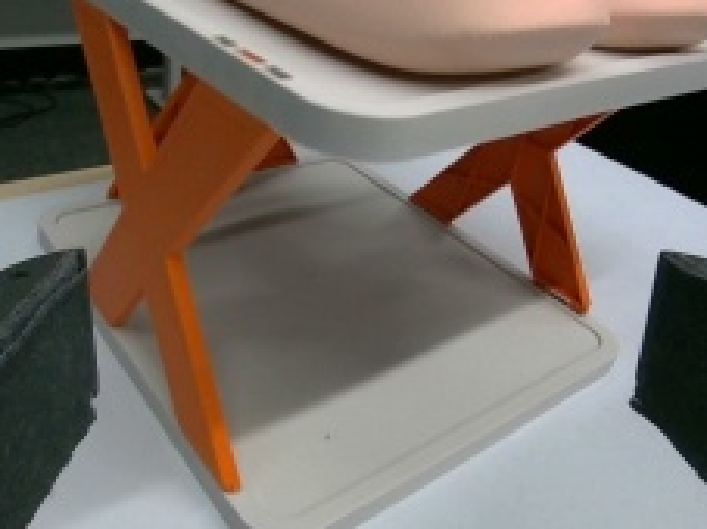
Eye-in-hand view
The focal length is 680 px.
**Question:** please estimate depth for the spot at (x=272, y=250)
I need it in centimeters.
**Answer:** That's 39.1 cm.

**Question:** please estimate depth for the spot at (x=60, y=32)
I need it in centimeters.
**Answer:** That's 189.6 cm.

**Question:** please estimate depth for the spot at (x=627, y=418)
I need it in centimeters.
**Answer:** That's 34.3 cm.

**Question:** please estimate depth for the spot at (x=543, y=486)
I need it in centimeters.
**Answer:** That's 29.7 cm.

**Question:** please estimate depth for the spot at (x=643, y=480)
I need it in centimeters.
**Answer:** That's 31.1 cm.

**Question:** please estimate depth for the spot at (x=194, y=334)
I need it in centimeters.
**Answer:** That's 24.5 cm.

